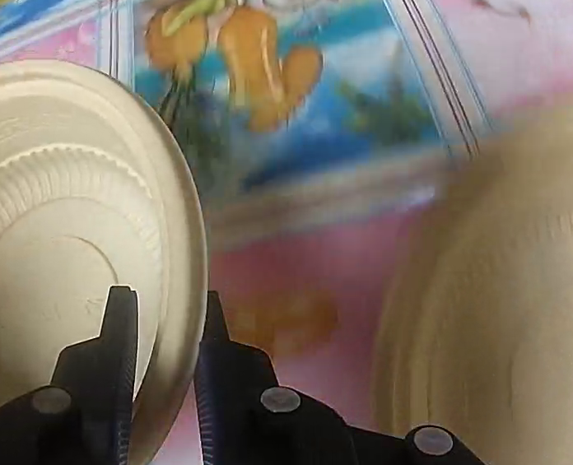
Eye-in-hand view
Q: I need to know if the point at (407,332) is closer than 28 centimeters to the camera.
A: Yes.
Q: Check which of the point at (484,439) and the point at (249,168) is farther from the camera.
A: The point at (249,168).
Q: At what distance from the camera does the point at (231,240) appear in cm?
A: Approximately 18.7 centimeters.
